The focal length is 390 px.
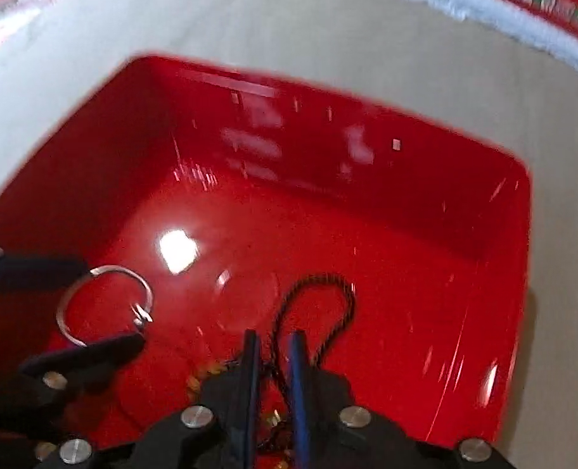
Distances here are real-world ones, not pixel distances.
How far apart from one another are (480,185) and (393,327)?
0.092m

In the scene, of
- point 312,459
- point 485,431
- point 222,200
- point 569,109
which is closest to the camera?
point 312,459

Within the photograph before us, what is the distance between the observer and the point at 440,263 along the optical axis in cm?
21.8

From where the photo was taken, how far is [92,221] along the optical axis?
23.1cm

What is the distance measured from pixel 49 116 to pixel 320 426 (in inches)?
13.69

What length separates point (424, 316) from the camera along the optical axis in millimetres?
201

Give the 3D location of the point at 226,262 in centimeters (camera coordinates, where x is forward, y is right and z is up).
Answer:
(21.9, -3.5, -1.6)

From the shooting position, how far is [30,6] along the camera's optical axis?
4.233 feet

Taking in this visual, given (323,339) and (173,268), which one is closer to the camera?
(323,339)

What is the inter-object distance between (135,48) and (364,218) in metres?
0.296

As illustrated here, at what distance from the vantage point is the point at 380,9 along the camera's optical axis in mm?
400

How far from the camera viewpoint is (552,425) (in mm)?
162

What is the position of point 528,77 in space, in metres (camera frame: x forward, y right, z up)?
(0.342, 0.262, 0.173)

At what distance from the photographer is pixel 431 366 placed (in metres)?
0.185

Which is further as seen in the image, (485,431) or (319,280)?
(319,280)

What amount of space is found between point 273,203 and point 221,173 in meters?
0.043

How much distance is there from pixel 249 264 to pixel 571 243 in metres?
0.227

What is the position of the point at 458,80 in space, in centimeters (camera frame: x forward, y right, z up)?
(32.4, 16.1, 14.6)

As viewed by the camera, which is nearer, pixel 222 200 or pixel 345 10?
pixel 222 200

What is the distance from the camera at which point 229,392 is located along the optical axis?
8.7 cm

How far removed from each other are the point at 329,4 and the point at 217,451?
461 mm

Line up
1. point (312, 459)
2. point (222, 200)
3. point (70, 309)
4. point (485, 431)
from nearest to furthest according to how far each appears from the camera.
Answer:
point (312, 459) → point (485, 431) → point (70, 309) → point (222, 200)

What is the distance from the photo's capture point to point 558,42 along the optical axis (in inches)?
14.73
